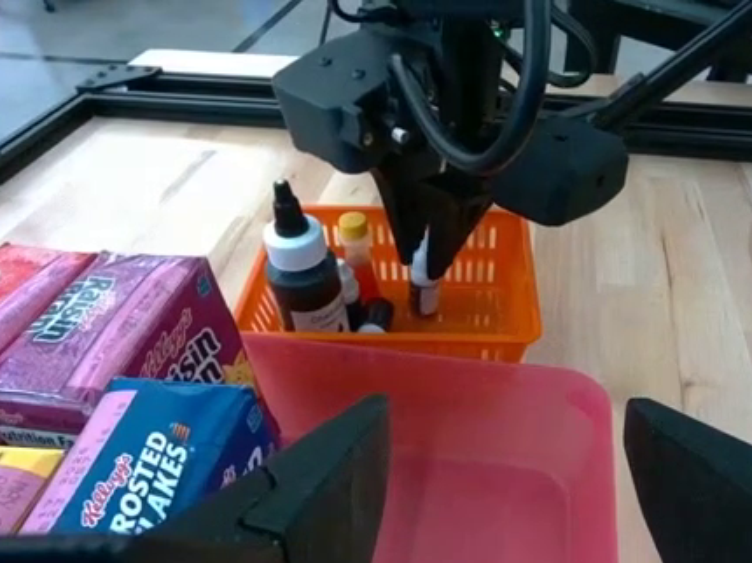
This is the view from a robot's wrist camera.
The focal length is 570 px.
[request] Does the pink bin at pixel 490,471 come before or after the image centre in a right-to-left scan?
[reply] Before
[request] To close the horizontal gap between the large dark bottle at pixel 301,280 and the gripper by moving only the large dark bottle at pixel 301,280, should it be shifted right or left?
[reply] Right
